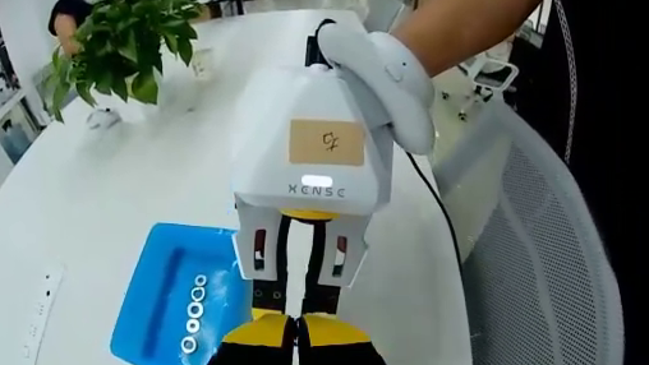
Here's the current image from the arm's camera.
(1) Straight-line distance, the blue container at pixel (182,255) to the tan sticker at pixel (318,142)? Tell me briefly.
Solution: About 29.0 cm.
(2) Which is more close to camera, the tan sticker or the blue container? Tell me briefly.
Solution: The tan sticker sits closer.
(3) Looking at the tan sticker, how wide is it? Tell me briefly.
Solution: That'd be about 1.5 cm.
